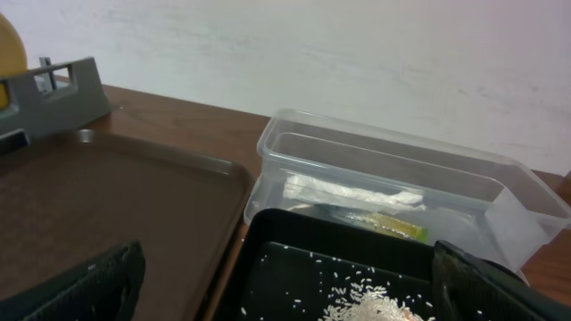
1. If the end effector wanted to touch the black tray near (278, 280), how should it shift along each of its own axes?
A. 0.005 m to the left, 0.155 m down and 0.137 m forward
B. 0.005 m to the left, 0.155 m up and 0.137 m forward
A.
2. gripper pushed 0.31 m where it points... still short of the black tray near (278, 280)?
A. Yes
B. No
B.
